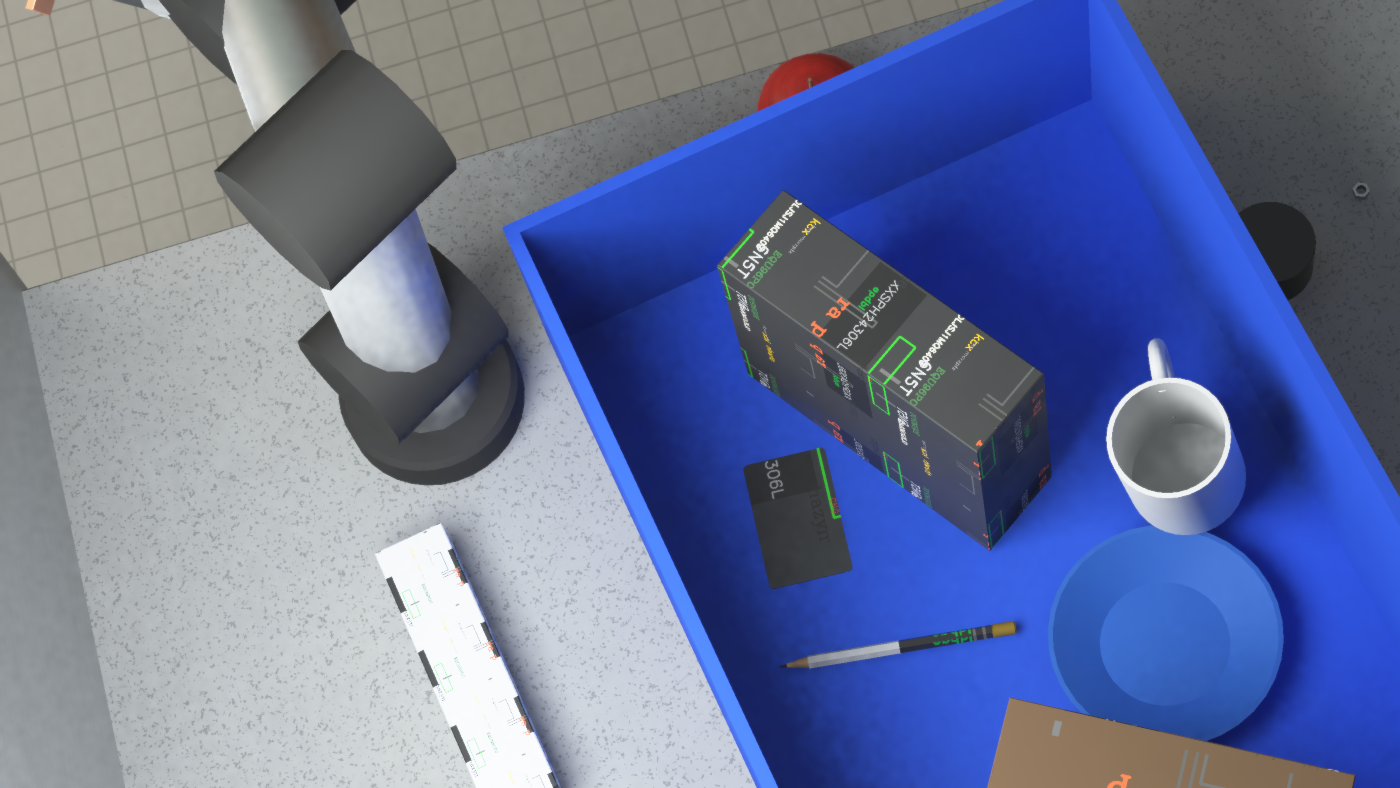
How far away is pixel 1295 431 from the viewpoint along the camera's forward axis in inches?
82.16

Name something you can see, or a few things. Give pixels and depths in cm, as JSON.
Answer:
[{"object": "box", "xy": [888, 369], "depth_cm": 199.9}, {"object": "mug", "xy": [1176, 451], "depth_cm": 210.7}]

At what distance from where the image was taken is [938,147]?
2.209 m

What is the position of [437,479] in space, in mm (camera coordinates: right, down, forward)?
(-169, 55, 2185)

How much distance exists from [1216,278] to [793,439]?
28.8 cm

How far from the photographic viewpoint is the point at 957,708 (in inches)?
82.54

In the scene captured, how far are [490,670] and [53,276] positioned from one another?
1.189 metres

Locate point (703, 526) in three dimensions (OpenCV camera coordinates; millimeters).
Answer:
(2, 84, 2162)

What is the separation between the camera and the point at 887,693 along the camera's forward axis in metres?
2.106

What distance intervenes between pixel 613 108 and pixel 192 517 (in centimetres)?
103.7

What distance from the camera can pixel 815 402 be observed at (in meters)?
2.136

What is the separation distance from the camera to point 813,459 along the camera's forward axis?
7.117 feet

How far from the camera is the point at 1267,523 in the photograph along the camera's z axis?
2.117 metres

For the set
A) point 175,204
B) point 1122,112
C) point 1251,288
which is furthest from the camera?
point 175,204

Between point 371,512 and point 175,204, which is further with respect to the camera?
point 175,204

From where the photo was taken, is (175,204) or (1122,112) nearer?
(1122,112)

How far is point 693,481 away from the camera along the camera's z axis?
7.134 feet

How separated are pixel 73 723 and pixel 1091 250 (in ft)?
2.338
